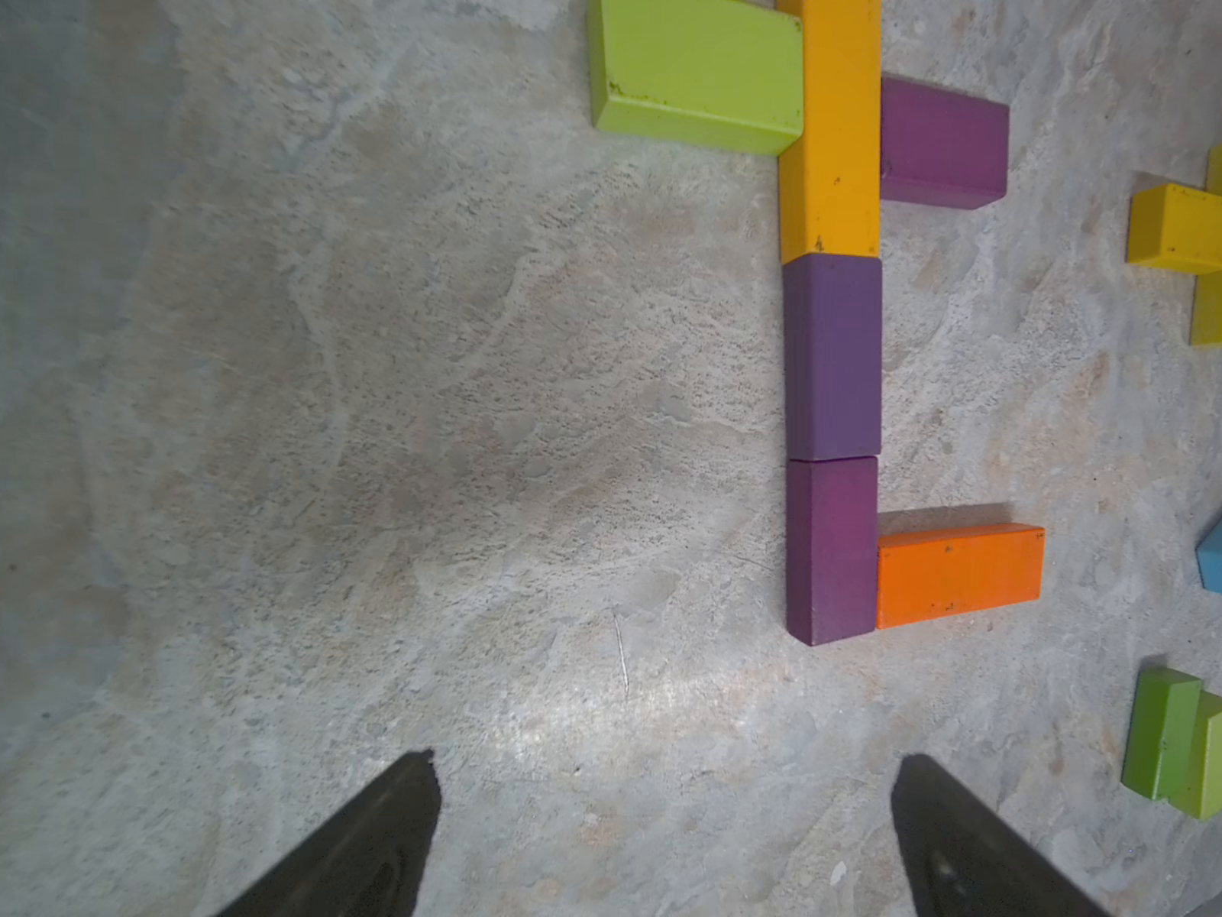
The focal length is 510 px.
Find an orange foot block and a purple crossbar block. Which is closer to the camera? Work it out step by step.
Orange foot block: pixel (952, 571), depth ≈ 19.0 cm
Purple crossbar block: pixel (942, 131), depth ≈ 16.8 cm
Depths: 16.8 < 19.0
Answer: purple crossbar block
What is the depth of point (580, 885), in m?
0.161
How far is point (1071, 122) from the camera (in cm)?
20.9
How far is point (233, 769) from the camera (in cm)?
12.4
